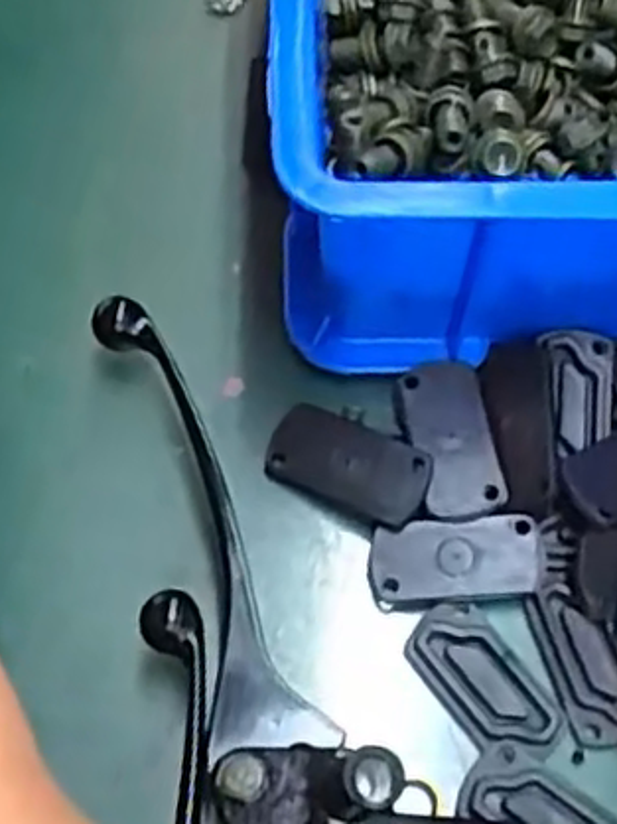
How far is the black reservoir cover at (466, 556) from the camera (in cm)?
32.6
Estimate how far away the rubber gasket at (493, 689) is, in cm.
31.1
